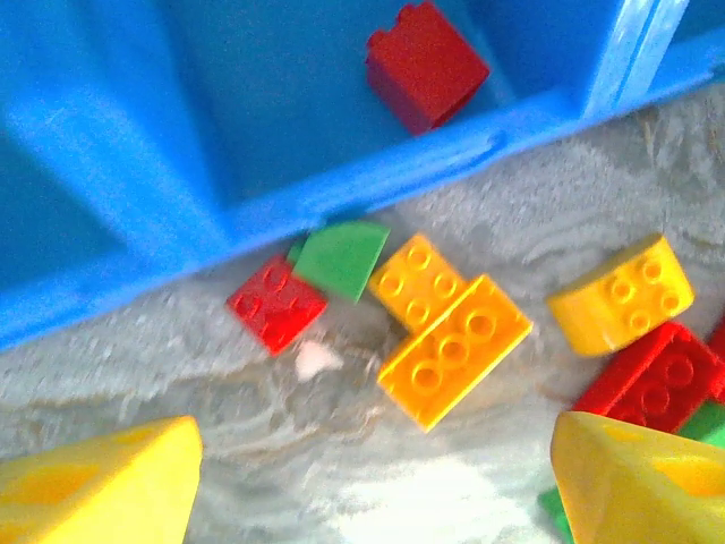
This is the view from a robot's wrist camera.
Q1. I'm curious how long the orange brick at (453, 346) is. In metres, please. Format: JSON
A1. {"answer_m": 0.064}

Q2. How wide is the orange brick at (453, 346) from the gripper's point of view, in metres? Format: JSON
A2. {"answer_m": 0.033}

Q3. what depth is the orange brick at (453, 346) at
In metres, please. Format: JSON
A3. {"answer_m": 0.192}

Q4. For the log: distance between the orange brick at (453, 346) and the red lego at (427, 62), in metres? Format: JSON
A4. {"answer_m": 0.116}

